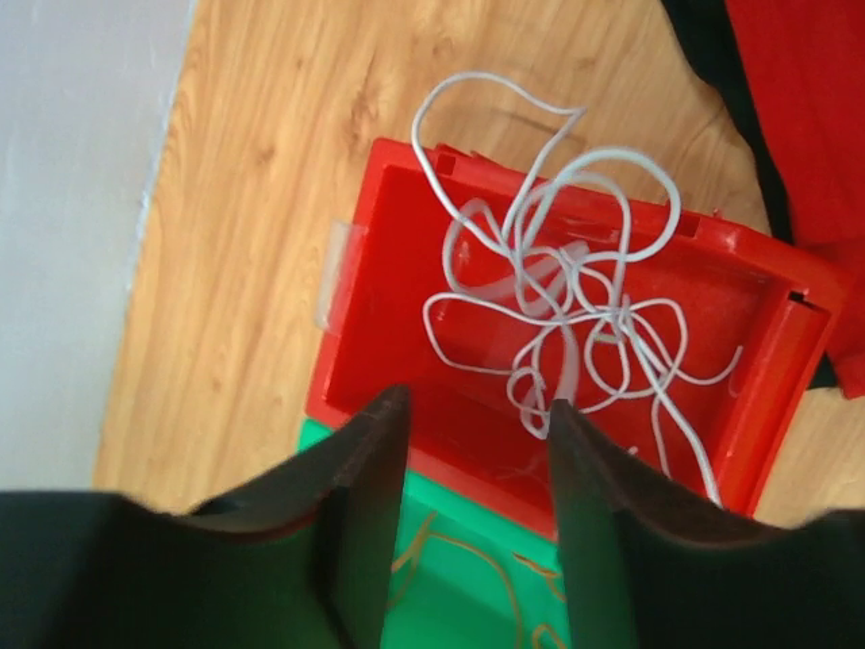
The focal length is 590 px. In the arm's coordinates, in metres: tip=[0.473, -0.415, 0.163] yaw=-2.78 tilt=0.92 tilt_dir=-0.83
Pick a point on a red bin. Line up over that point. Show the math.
Red bin: pixel (762, 257)
Where the gripper would land: (610, 363)
Gap right in the picture ≈ 0.063 m
Gap up in the picture ≈ 0.042 m
Picture right, in the arm's axes = (cos(yaw), sin(yaw)) = (cos(-2.78), sin(-2.78)) = (-0.935, -0.354)
Picture up, in the arm's axes = (-sin(yaw), cos(yaw)) = (0.354, -0.935)
Move = gap right × picture right + gap up × picture up = 0.063 × (-0.935, -0.354) + 0.042 × (0.354, -0.935) = (-0.044, -0.062) m
New position = tip + move = (0.473, -0.415) + (-0.044, -0.062) = (0.429, -0.477) m
Length of the move = √((-0.044)² + (-0.062)²) = 0.076 m
Lined up before the move (within 0.02 m)? 0.076 ≥ 0.02, so no
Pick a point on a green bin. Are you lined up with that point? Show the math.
Green bin: pixel (472, 521)
Where the gripper would land: (610, 363)
Gap right in the picture ≈ -0.032 m
Gap up in the picture ≈ -0.055 m
Picture right, in the arm's axes = (cos(yaw), sin(yaw)) = (cos(-2.78), sin(-2.78)) = (-0.935, -0.354)
Picture up, in the arm's axes = (-sin(yaw), cos(yaw)) = (0.354, -0.935)
Move = gap right × picture right + gap up × picture up = -0.032 × (-0.935, -0.354) + (-0.055) × (0.354, -0.935) = (0.010, 0.063) m
New position = tip + move = (0.473, -0.415) + (0.010, 0.063) = (0.483, -0.352) m
Length of the move = √(0.010² + 0.063²) = 0.064 m
Lined up (within 0.02 m)? 0.064 ≥ 0.02, so no
